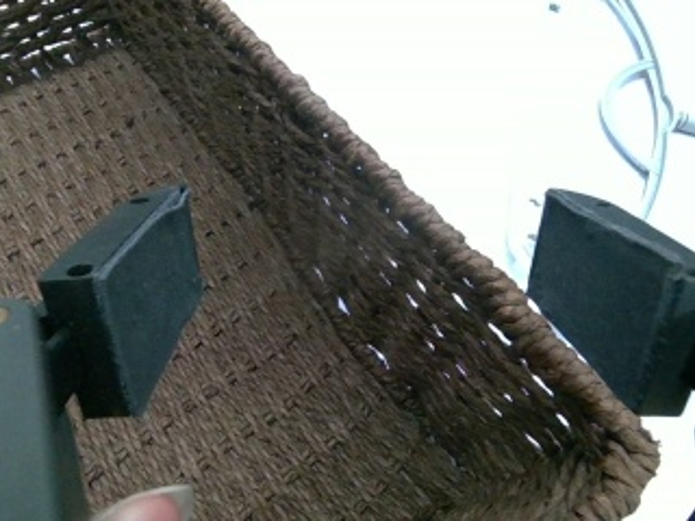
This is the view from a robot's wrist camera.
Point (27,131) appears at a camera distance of 28.7 centimetres.
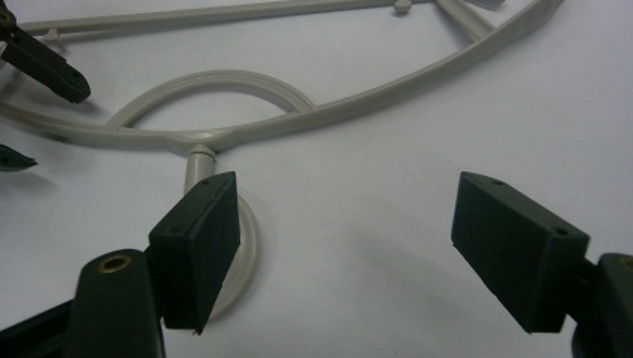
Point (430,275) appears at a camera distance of 14.1 centimetres.
